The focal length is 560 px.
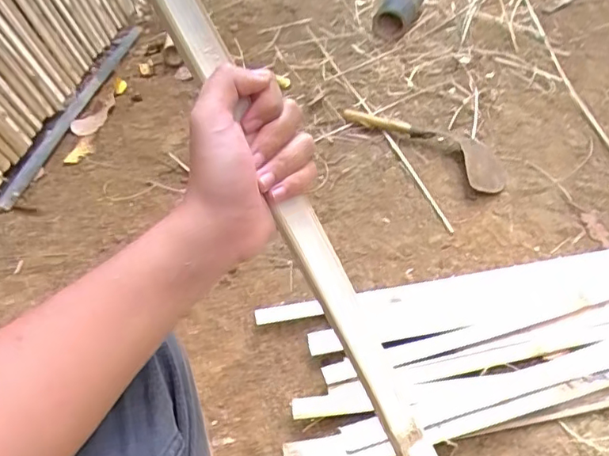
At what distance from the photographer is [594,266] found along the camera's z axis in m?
0.902

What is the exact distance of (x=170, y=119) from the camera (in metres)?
1.283

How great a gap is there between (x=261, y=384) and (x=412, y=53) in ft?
3.109

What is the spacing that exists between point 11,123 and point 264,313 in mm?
760

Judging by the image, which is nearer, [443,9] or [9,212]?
[9,212]

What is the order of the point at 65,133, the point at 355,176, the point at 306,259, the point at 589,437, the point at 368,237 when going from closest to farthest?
the point at 306,259
the point at 589,437
the point at 368,237
the point at 355,176
the point at 65,133

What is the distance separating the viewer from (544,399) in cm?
74.0

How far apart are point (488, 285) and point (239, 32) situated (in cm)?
113.7

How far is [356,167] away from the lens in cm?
113.1

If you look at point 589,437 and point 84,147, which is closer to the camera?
point 589,437

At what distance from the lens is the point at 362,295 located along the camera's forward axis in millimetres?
868

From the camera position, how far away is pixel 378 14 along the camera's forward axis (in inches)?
58.68

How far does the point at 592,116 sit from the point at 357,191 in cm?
55.8

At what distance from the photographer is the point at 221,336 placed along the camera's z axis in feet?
2.825

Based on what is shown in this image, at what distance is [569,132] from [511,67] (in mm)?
274

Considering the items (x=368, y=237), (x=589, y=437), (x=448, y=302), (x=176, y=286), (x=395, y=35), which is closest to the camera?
(x=176, y=286)

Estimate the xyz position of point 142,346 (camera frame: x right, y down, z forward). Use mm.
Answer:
(-97, 71, 335)

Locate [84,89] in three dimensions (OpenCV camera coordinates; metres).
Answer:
(-0.509, -0.322, 1.295)

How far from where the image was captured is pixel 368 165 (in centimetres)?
113.2

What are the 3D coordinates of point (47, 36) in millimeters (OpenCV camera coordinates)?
(-705, -528, 1539)

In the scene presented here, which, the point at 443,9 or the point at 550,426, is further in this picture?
the point at 443,9

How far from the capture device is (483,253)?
95.3 centimetres

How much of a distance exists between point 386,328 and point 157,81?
0.929m
